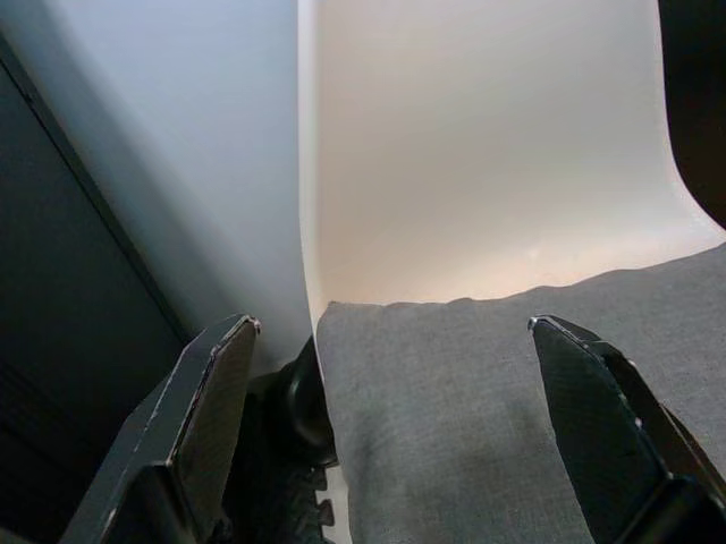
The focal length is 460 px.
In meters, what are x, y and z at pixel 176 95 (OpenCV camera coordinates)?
(-0.200, -0.185, 0.486)

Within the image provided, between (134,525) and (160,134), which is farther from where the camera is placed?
(160,134)

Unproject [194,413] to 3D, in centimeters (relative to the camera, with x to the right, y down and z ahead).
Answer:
(-2.7, 2.3, 7.3)

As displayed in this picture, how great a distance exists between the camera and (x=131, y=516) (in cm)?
6.3

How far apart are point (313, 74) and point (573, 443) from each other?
1.042 feet

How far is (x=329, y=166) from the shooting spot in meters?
0.375

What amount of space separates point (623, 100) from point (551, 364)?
0.405 m

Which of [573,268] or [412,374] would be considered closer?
[412,374]

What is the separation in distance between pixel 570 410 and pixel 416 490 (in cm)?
15.1

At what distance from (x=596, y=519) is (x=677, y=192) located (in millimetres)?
473

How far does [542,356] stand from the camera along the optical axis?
0.110 m

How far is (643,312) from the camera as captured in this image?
0.937 feet

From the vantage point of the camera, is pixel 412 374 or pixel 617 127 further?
pixel 617 127

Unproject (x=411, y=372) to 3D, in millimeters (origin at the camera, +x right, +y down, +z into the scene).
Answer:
(27, 60, 274)

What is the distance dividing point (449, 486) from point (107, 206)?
48.5cm

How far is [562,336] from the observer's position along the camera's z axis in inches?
3.90

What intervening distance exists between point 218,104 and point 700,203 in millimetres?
509

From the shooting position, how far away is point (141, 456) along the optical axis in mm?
67

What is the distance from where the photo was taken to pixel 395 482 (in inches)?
9.02

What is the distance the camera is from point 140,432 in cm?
7.0

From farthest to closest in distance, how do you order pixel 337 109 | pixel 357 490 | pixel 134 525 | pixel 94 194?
pixel 94 194 → pixel 337 109 → pixel 357 490 → pixel 134 525

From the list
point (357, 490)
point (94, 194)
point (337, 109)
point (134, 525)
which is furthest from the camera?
point (94, 194)

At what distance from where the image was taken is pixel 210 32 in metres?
0.451
